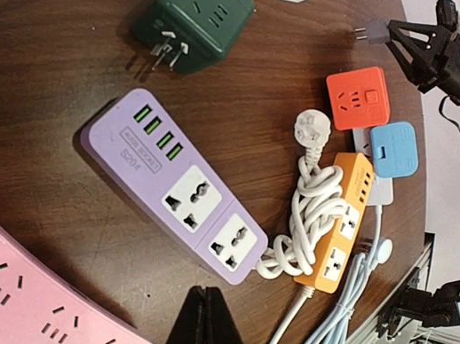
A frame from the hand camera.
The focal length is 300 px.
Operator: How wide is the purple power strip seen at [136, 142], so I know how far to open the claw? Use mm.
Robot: 51
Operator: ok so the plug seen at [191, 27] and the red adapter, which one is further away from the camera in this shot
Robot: red adapter
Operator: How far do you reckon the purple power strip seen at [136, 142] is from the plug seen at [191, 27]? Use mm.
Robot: 75
